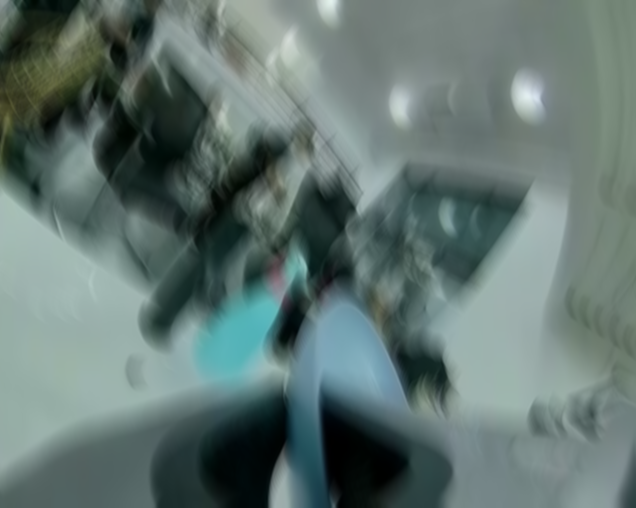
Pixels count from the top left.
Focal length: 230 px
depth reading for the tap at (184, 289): 0.229 m.
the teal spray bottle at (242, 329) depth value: 0.266 m.
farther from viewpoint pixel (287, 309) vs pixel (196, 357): Pixel (287, 309).
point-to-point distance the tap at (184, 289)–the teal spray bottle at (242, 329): 0.086 m.
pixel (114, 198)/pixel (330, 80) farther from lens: Pixel (330, 80).
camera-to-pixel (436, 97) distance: 3.641 m.
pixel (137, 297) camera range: 0.245 m.
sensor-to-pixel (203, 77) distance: 3.871 m.
